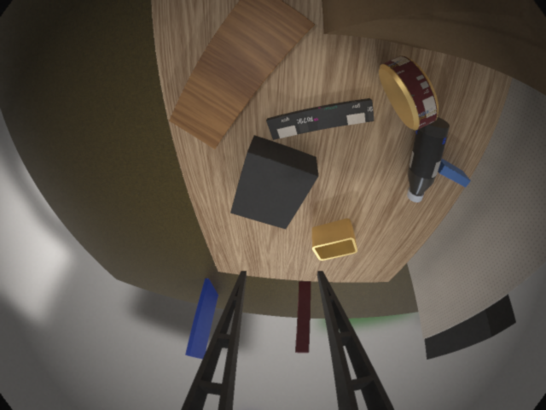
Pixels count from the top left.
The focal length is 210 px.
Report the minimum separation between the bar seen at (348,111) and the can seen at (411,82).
about 1 in
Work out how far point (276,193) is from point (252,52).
about 7 in
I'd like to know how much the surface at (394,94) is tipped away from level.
about 90°
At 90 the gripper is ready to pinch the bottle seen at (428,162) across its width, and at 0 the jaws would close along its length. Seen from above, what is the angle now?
about 79°
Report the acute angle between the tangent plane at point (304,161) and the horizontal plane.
about 90°
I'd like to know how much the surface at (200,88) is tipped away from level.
about 0°
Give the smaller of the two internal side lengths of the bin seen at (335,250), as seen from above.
about 2 in
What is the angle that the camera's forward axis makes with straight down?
about 45°
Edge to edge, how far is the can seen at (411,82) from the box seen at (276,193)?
about 5 in
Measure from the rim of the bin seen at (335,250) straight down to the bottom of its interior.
about 2 in
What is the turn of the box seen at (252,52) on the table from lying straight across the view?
about 52°
